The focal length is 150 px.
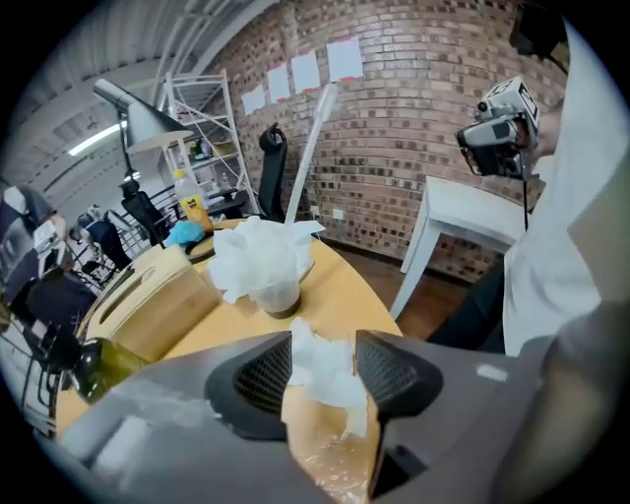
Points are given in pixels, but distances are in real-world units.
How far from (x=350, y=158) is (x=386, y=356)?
1.134 meters

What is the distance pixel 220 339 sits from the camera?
155 millimetres

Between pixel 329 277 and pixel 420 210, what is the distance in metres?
0.901

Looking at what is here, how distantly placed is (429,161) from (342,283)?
0.959 meters

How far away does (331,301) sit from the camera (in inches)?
7.35

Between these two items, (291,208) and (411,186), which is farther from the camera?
(411,186)

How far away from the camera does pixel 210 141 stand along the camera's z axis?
1535 mm

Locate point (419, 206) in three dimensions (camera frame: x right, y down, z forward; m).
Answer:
(0.656, -0.335, 0.851)

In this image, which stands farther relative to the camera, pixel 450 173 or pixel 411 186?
pixel 411 186

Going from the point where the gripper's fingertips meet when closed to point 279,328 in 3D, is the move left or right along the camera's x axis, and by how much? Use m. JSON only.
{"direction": "left", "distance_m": 0.058}

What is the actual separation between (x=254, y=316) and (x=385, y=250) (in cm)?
122.4

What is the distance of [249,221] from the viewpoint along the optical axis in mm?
216

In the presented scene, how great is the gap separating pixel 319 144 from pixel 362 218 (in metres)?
0.663

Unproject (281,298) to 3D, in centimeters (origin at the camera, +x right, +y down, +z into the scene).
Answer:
(-4.3, 4.6, 15.6)

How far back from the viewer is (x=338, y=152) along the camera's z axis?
929mm

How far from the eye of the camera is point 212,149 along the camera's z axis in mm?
1131

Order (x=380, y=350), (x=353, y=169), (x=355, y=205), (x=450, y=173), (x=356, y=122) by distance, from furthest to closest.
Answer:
(x=355, y=205) > (x=353, y=169) > (x=356, y=122) > (x=450, y=173) > (x=380, y=350)

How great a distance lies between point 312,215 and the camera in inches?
55.77

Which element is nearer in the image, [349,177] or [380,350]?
[380,350]

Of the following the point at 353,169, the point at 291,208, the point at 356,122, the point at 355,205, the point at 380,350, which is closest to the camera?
the point at 380,350

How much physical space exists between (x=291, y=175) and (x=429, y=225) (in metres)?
1.250

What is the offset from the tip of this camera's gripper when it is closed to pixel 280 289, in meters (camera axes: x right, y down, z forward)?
(-0.050, -0.019, 0.039)

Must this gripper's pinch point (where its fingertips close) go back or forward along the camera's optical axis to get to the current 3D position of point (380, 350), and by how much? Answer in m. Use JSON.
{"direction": "back", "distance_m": 0.033}

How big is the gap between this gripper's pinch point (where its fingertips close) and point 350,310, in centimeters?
7.1

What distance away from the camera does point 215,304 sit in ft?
0.621

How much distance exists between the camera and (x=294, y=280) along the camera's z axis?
0.159 m

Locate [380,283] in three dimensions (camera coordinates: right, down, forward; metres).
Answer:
(0.482, 0.219, 1.138)
